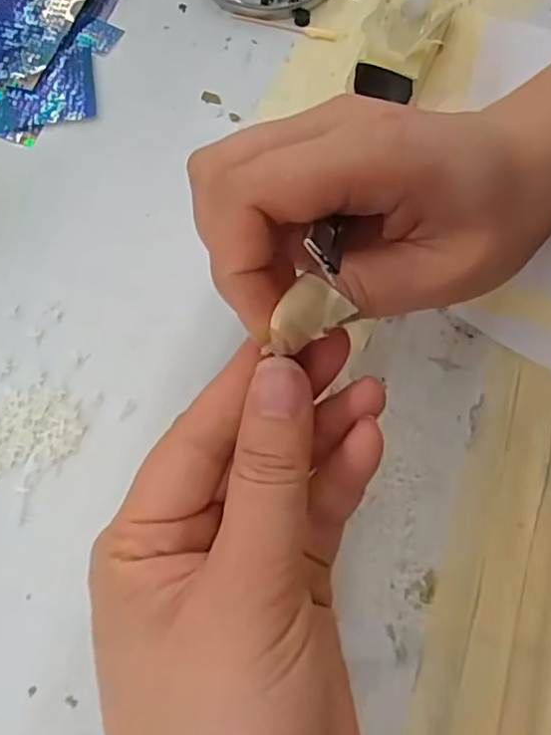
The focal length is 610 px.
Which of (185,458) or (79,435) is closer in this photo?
(185,458)

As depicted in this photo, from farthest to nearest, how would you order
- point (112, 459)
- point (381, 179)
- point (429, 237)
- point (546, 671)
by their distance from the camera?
point (112, 459), point (546, 671), point (429, 237), point (381, 179)

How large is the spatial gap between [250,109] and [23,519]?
199 millimetres

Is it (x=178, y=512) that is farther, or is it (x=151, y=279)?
(x=151, y=279)

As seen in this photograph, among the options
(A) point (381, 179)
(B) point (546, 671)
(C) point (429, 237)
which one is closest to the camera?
(A) point (381, 179)

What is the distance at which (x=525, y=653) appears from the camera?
0.218m

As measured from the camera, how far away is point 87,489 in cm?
24.0

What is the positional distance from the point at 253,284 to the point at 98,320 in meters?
0.117

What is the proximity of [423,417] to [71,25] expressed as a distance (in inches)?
10.43

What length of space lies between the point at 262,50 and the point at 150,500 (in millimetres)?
232

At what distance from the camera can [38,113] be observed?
0.282 m

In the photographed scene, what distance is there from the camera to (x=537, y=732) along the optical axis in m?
0.213

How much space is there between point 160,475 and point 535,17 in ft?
0.996

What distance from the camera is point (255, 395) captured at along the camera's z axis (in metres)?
0.169

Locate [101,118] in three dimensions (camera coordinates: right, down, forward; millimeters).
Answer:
(-87, -124, 283)

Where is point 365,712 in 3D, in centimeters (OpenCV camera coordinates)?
(2.8, 10.2, 22.3)

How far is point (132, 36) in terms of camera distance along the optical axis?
0.978 feet

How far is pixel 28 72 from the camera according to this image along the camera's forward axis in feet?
0.952

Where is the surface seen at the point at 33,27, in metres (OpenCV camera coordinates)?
(-0.130, -0.180, 0.293)

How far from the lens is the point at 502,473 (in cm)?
23.4

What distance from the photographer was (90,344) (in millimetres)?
252

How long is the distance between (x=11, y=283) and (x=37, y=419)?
2.34 inches
